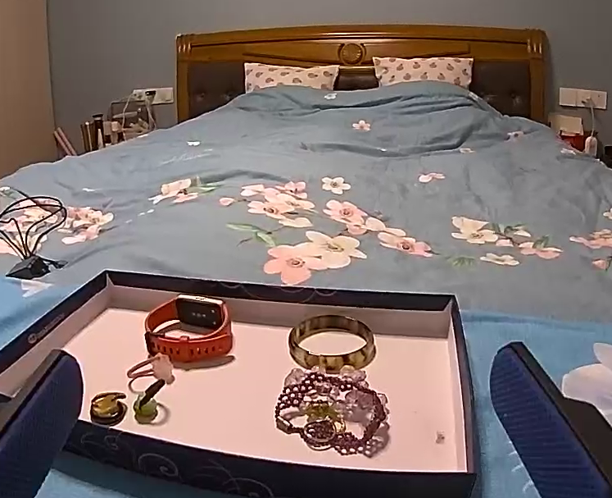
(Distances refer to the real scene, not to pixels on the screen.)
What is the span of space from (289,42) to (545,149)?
4.389 ft

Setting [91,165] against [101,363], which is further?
[91,165]

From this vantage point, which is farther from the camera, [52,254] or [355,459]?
[52,254]

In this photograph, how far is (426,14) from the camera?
2.12 meters

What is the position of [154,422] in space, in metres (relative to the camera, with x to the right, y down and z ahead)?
(-0.091, 0.107, 0.286)

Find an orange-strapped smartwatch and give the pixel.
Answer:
[192,331]

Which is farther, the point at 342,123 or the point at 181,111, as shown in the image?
the point at 181,111

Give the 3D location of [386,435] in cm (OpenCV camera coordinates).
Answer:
(4.7, 10.8, 27.7)

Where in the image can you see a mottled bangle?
(332, 340)

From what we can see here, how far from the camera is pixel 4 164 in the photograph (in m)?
2.41

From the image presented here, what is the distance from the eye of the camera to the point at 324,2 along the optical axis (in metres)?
2.21

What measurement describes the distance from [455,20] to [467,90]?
45.1 cm

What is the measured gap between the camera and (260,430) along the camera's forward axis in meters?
0.28

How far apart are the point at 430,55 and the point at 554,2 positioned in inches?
27.07

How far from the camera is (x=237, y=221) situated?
2.396 feet

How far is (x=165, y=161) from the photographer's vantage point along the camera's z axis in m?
1.27

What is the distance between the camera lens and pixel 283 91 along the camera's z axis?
2085 mm

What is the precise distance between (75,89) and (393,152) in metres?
2.12

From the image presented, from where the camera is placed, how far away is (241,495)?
23.4 centimetres
